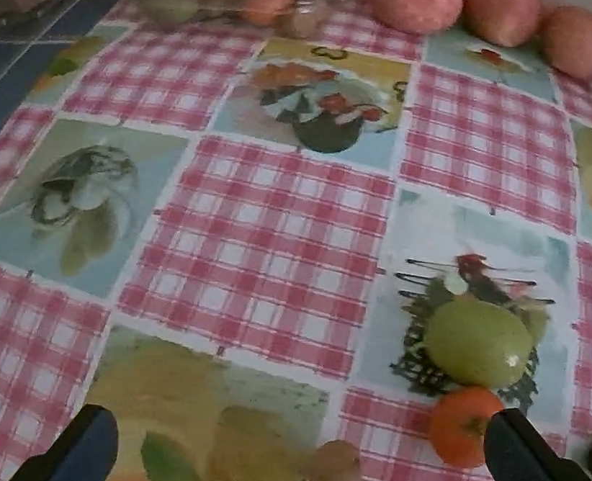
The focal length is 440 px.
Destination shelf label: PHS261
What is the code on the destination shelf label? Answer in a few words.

PHS261

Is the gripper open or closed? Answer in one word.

Open

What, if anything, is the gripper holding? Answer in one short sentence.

The gripper is not holding anything.

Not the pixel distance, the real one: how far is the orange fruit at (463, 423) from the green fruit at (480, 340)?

3.7 centimeters.

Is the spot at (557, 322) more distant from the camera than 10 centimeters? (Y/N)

Y.

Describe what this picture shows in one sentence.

A table covered with a red-and-white checked cloth with printed picture panels has several fruits on it, including a green one and an orange one, with two dark gripper fingers at the bottom edge.

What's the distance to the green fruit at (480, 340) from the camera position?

17.6 centimeters.

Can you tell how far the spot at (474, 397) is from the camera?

16.8 centimeters.

